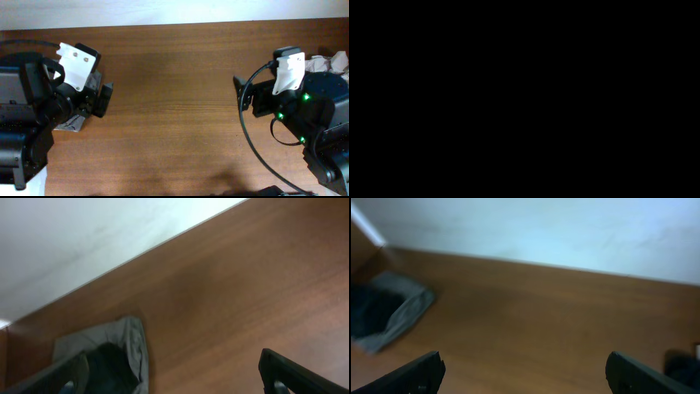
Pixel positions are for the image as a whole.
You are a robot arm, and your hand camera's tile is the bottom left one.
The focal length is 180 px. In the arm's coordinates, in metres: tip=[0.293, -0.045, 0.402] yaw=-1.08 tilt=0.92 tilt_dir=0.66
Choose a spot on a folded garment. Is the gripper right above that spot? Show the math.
Folded garment: at (117, 355)
Going straight down, the gripper lands at: (209, 376)
Offset right in the picture ~ -0.231 m
Offset up in the picture ~ 0.047 m
Picture right, in the arm's axes = (cos(yaw), sin(yaw)) = (cos(-1.08), sin(-1.08)) = (0.471, -0.882)
Picture up, in the arm's axes = (-sin(yaw), cos(yaw)) = (0.882, 0.471)
Move = offset right * picture right + offset up * picture up = -0.231 * (0.471, -0.882) + 0.047 * (0.882, 0.471) = (-0.067, 0.226) m
New position = tip + move = (0.293, -0.045) + (-0.067, 0.226) = (0.226, 0.181) m
Length of the move = sqrt((-0.067)**2 + 0.226**2) = 0.236 m
Lined up (within 0.02 m)? 0.236 >= 0.02, so no
